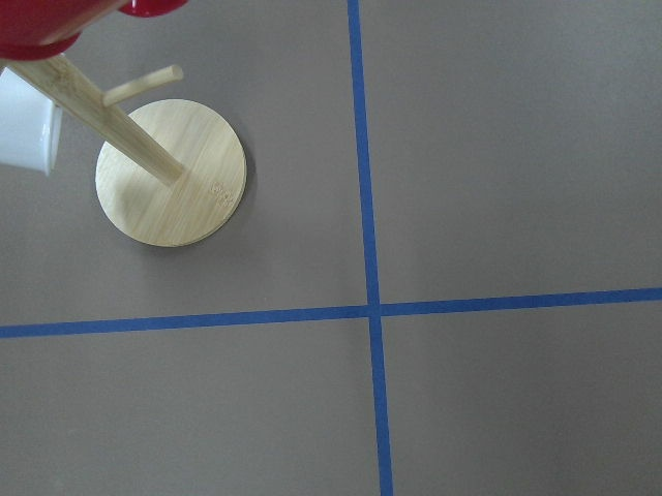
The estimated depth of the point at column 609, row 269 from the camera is 0.39 m.
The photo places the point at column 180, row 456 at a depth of 0.39 m.
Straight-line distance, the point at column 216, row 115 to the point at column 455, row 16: 0.23 m.
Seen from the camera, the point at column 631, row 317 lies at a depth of 0.38 m.
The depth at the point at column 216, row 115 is 0.41 m.
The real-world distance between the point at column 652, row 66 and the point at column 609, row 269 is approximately 0.18 m.
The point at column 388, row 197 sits 0.41 m from the camera.
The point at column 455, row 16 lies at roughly 0.42 m from the camera.
